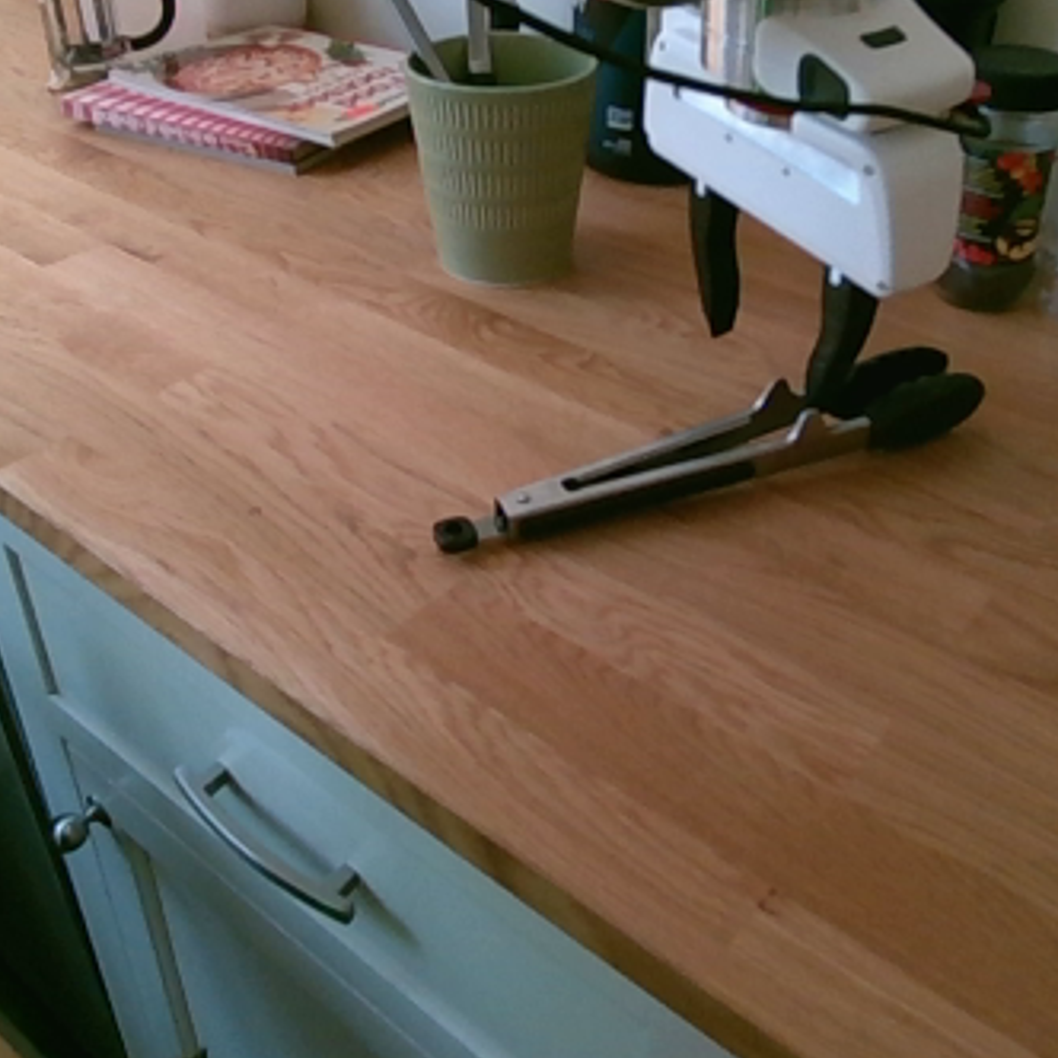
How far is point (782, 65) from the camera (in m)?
0.545
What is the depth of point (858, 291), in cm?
60.5
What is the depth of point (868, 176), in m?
0.542
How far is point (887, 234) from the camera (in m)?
0.543
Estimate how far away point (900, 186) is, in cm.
53.2
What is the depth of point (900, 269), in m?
0.551
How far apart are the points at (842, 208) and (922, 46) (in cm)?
7.7
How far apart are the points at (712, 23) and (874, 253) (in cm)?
12.6
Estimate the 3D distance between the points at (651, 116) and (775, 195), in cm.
10.7
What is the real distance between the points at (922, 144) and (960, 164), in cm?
2.3
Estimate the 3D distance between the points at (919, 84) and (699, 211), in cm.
18.2
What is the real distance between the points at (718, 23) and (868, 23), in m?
0.065
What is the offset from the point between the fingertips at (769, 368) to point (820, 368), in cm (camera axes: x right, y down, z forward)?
1.6, 0.0, -5.9
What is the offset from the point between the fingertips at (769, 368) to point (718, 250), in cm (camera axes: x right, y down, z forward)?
-2.9, -6.4, -0.7
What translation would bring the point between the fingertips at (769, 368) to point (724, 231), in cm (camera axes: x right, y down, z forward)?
-2.6, -7.4, -1.1
